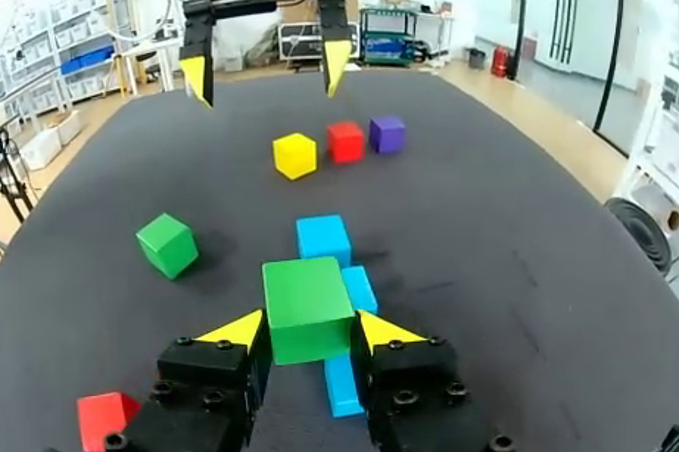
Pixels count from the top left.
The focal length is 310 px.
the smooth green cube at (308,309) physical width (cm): 3
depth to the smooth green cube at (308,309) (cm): 9
